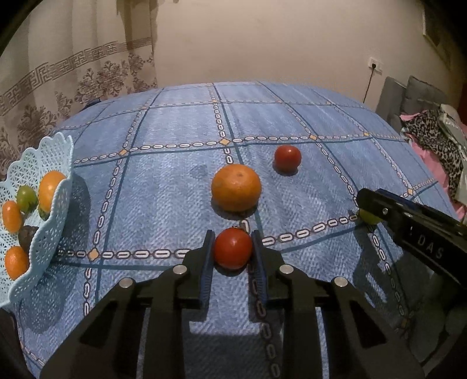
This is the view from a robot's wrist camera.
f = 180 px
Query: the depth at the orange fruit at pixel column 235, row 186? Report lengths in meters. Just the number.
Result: 0.131
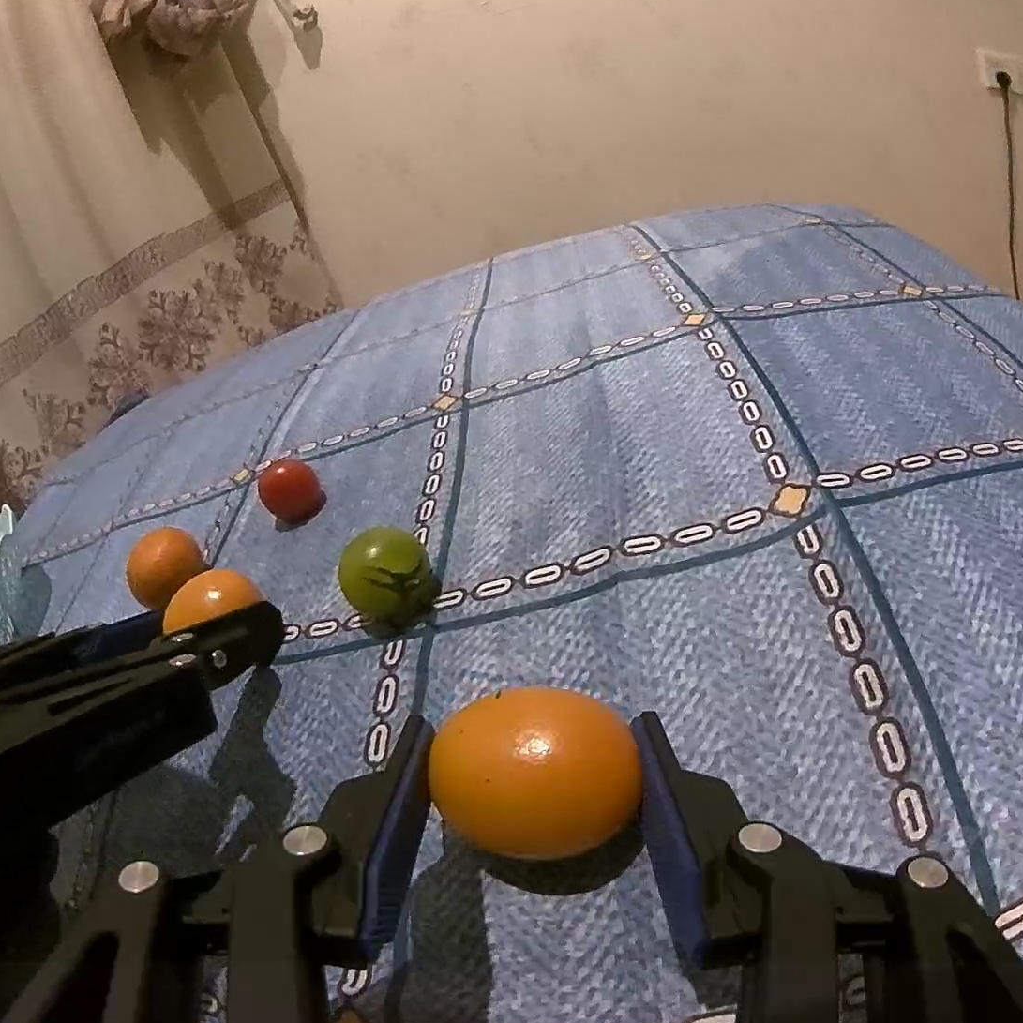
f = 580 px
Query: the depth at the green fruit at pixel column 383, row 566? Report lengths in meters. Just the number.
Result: 0.169
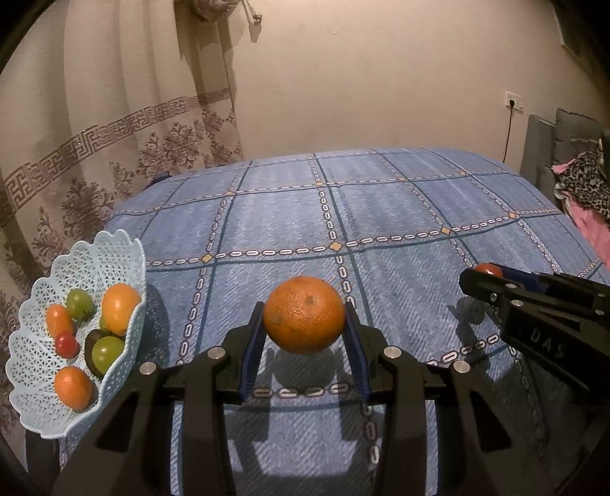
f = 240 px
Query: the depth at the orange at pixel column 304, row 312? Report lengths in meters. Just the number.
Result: 0.098
